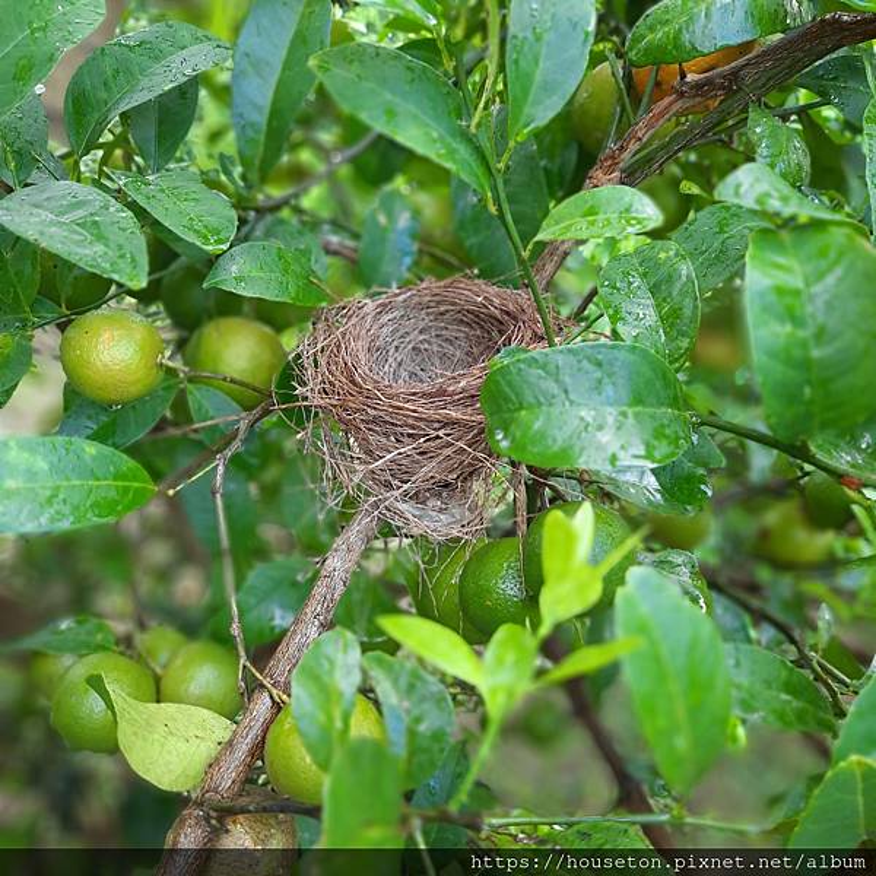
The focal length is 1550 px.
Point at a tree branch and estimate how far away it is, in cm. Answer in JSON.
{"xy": [263, 701], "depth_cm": 52.3}
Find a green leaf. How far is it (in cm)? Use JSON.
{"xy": [675, 678], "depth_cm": 39.9}
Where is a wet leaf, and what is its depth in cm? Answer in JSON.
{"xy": [586, 408], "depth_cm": 47.3}
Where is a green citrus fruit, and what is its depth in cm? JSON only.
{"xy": [297, 758], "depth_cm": 48.8}
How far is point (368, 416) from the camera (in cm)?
61.4
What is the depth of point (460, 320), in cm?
71.4
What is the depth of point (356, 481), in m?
0.595
